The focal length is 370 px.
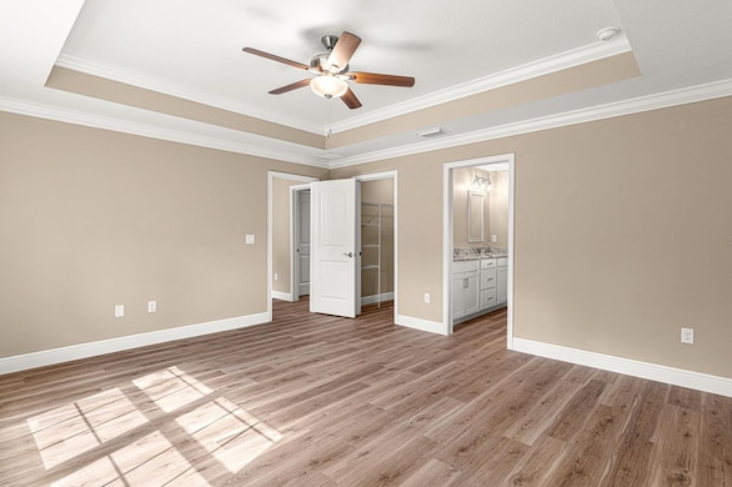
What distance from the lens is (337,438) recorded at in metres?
2.35

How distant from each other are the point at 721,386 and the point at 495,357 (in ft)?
5.77

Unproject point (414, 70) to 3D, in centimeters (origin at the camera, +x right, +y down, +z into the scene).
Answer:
(44, -158, 337)

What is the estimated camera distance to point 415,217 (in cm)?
510

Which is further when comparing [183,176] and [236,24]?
[183,176]

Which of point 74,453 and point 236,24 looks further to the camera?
point 236,24

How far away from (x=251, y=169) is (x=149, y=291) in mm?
2000

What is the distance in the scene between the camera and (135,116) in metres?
3.87

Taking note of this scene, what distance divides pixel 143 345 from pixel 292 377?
6.74 feet

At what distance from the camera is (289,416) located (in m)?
2.65

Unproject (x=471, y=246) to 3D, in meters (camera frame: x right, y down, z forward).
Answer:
(1.97, 0.06, 6.89)

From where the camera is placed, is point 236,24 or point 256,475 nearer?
point 256,475

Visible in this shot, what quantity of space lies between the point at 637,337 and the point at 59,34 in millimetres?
5021

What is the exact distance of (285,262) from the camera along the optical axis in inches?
284

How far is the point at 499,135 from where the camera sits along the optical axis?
13.8 ft

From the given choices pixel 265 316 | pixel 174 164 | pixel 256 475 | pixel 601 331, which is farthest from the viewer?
pixel 265 316

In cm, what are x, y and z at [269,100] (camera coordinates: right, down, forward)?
(-109, -161, 419)

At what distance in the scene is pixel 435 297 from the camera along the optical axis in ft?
16.0

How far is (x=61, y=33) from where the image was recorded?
7.87ft

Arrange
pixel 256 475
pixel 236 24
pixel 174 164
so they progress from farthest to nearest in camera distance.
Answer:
pixel 174 164 > pixel 236 24 > pixel 256 475

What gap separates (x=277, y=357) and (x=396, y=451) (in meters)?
1.98

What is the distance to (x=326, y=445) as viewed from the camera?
7.49ft

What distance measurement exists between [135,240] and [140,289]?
549 millimetres
